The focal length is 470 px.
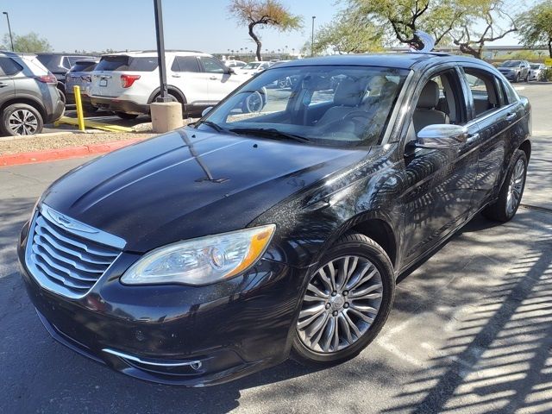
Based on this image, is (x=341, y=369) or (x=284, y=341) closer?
(x=284, y=341)

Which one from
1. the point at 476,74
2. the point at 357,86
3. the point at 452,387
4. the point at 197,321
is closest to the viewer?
the point at 197,321

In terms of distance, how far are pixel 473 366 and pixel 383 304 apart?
1.98ft

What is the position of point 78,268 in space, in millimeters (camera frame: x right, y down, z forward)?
(-898, 281, 2139)

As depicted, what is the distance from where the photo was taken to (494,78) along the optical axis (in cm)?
453

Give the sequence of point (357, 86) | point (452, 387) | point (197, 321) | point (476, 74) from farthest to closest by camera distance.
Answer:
1. point (476, 74)
2. point (357, 86)
3. point (452, 387)
4. point (197, 321)

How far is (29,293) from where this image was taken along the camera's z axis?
2.39m

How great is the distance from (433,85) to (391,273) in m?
1.62

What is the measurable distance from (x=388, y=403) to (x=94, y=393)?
1508mm

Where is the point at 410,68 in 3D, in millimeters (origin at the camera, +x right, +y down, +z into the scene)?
(942, -973, 3299)

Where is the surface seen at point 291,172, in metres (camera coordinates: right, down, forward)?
(0.08, -0.19, 2.54)

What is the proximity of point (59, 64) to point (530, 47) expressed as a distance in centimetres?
4673

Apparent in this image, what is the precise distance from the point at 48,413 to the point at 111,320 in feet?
2.35

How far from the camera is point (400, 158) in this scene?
9.54 feet

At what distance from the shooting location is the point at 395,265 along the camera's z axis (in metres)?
2.93

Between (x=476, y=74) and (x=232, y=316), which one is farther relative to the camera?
(x=476, y=74)

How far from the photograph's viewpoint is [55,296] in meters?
2.16

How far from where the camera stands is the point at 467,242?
14.5ft

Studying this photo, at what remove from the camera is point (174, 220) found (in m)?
2.15

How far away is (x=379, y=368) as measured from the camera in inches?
105

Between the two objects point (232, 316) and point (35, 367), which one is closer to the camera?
point (232, 316)

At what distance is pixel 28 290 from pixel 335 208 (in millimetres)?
1632

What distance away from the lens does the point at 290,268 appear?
2.14 meters
